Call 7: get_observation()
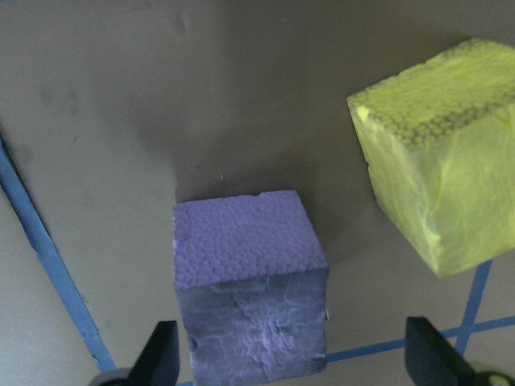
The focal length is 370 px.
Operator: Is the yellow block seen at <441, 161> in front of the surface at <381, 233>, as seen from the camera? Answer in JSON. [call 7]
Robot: {"value": true}
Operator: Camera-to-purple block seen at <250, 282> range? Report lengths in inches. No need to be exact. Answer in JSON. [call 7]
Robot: {"value_in": 5}
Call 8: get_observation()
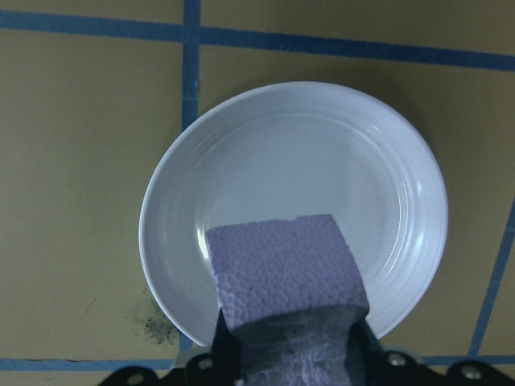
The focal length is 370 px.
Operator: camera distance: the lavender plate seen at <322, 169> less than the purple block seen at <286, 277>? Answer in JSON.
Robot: {"value": false}
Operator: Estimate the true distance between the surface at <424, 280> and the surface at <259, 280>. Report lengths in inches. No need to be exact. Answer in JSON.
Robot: {"value_in": 7}
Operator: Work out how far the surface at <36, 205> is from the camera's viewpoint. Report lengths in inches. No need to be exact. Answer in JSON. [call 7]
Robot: {"value_in": 7}
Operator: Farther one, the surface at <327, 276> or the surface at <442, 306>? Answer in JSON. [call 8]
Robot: {"value": "surface at <442, 306>"}
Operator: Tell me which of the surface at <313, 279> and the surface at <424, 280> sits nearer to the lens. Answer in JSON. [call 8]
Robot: {"value": "surface at <313, 279>"}
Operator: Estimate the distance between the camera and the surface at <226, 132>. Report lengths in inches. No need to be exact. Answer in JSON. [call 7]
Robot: {"value_in": 6}
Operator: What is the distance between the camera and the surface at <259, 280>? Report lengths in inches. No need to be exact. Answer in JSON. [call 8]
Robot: {"value_in": 5}
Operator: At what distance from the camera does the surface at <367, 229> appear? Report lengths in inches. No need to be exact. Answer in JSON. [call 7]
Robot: {"value_in": 8}
